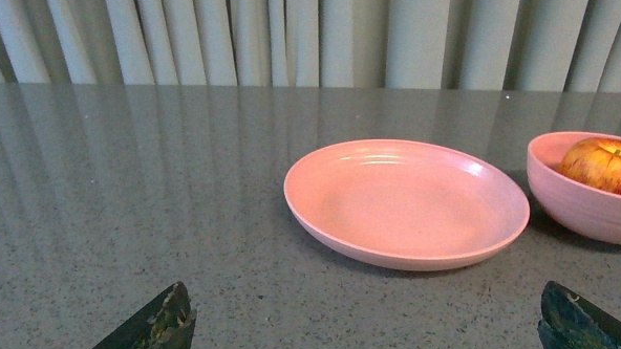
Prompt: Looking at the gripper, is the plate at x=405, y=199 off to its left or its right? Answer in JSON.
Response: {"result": "right"}

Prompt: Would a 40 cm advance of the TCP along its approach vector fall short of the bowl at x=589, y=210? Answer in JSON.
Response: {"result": false}

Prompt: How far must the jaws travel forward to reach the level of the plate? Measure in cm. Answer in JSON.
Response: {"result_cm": 24.0}

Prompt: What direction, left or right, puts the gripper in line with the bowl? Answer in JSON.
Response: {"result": "right"}

